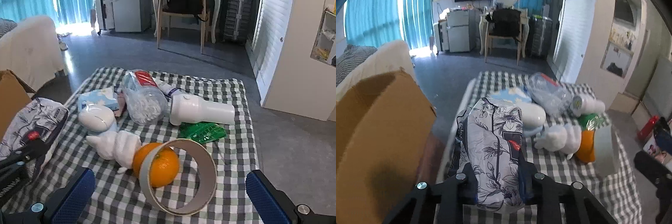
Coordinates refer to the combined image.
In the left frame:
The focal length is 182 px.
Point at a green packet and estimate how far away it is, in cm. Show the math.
Position in the image: (202, 131)
Opposite edges: (179, 133), (226, 133)
Apparent size = 226 - 179 = 47 px
Real size: about 7.3 cm
Depth = focal length * real size / apparent size = 182 * 7.3 / 47 = 28.3 cm
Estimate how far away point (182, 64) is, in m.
1.554
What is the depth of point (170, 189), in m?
0.216
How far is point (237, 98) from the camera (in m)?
0.341
